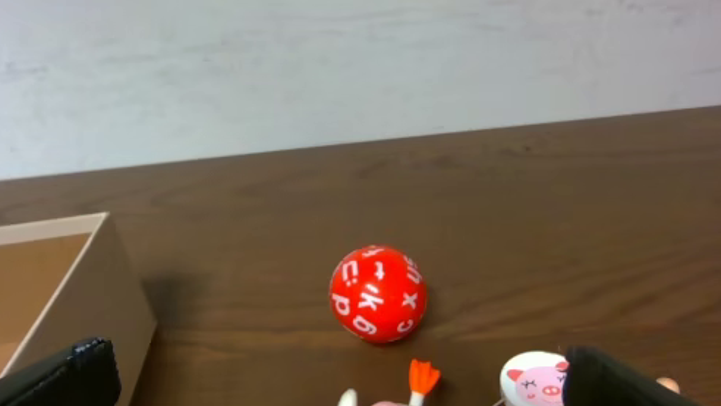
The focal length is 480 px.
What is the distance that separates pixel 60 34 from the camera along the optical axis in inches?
21.06

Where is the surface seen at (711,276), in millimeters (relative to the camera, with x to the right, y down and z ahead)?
(248, 52, 347)

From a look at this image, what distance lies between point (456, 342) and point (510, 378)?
45 millimetres

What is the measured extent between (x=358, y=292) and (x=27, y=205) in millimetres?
489

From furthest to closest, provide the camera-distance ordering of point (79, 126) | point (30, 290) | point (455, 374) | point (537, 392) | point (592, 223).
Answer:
point (79, 126), point (592, 223), point (30, 290), point (455, 374), point (537, 392)

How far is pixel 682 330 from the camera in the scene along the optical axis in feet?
1.010

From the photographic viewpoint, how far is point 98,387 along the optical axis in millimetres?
88

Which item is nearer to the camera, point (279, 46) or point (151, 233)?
point (151, 233)

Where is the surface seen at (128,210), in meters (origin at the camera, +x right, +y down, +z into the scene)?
(-0.260, 0.008, 0.518)

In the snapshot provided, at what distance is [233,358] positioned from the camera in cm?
32.0

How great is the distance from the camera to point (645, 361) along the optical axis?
289 millimetres

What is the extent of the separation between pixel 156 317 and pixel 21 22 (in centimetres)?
41.3

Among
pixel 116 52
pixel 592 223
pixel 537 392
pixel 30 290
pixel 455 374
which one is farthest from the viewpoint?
pixel 116 52

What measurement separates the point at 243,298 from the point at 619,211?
1.079 ft

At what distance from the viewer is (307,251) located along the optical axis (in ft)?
1.374

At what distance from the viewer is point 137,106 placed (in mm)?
582

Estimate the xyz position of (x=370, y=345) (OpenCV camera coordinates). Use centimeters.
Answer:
(0.6, 9.6, 32.0)

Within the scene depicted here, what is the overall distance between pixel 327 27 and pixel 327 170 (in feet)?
0.537

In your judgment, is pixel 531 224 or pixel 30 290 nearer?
pixel 30 290

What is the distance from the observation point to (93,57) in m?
0.550

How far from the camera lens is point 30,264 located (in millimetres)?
306

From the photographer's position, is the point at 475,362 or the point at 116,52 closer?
the point at 475,362

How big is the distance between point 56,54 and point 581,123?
25.12 inches
